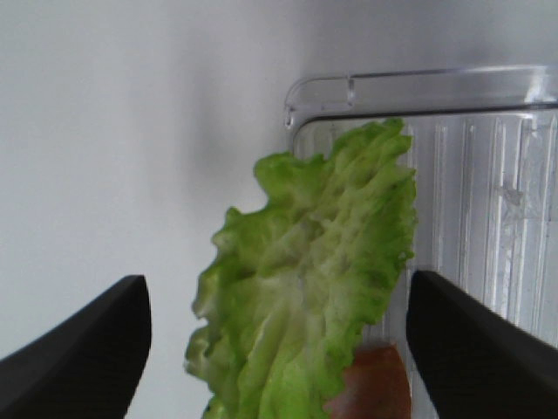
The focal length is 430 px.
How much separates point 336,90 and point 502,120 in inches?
2.68

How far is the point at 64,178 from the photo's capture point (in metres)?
0.191

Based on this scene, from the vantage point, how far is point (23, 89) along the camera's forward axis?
0.183m

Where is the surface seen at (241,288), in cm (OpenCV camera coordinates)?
(-1.0, 2.6, 11.4)

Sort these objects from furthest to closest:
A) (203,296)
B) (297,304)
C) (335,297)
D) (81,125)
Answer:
(81,125) → (335,297) → (297,304) → (203,296)

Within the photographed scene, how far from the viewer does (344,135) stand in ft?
0.409

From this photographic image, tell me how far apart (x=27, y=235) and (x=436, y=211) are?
0.183 metres

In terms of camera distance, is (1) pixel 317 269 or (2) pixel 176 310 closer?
(1) pixel 317 269

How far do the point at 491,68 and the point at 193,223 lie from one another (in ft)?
0.457

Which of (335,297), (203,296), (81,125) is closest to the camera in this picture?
(203,296)

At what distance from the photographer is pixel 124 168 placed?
0.188 m

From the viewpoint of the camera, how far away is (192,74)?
0.178m

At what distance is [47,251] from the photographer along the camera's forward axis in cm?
19.9

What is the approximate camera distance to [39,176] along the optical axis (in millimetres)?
191

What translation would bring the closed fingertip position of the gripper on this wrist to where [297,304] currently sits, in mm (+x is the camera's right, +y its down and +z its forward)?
(7, 4, 16)

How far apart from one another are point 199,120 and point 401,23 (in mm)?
90

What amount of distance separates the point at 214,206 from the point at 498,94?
12.6cm

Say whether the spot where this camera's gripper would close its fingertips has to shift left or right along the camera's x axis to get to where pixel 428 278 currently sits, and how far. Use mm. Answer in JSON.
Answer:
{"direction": "right", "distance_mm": 39}

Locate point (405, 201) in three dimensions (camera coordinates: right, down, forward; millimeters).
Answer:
(53, 4, 177)

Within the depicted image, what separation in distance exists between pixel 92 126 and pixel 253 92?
0.070 m

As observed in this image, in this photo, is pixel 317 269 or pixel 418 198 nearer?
pixel 317 269

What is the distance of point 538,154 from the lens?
0.585 ft

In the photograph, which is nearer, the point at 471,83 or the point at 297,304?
the point at 297,304

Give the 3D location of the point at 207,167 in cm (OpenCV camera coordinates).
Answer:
(-3.0, -1.0, 18.6)

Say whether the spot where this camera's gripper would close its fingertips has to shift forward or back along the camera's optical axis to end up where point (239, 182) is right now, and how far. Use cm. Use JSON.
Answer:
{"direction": "forward", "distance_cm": 6.7}

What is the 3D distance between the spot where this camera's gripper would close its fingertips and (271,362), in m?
0.020

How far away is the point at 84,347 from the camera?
3.25 inches
